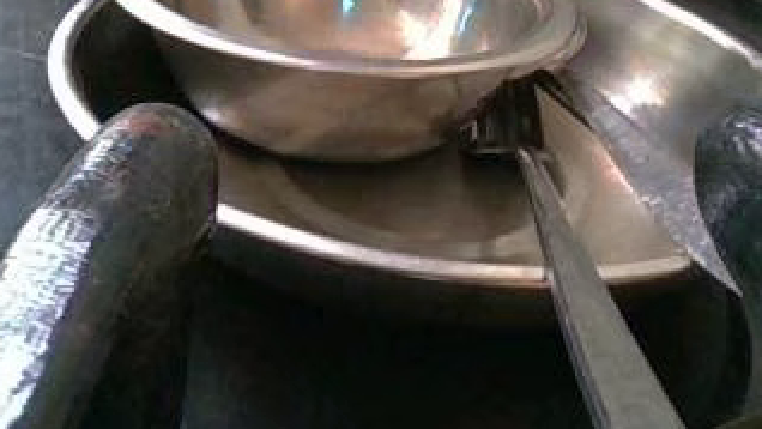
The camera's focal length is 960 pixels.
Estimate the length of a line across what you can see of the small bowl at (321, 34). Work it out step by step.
True span: about 10.0 cm
Endpoints: (145, 23), (573, 50)
Apparent span = sqrt((573 - 145)^2 + (50 - 23)^2) = 429 px
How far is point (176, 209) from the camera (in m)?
0.082
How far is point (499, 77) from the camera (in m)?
0.223
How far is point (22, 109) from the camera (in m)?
0.245
